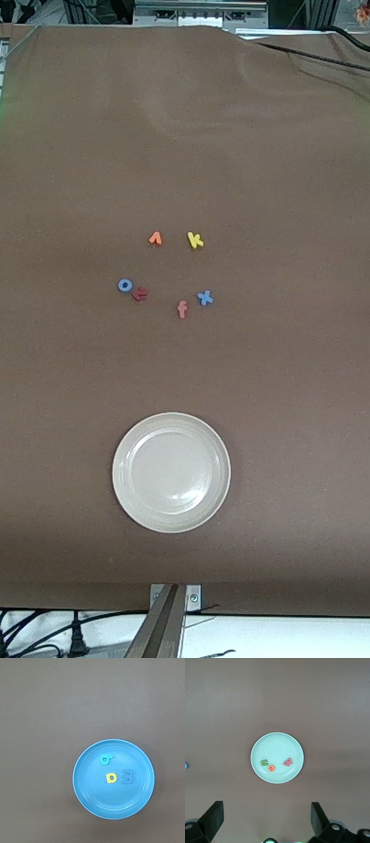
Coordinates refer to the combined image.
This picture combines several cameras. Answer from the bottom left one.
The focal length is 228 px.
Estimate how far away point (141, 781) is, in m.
0.568
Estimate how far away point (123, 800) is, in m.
0.576
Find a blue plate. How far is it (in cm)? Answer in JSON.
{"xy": [109, 803], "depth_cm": 57.6}
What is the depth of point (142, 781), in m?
0.568
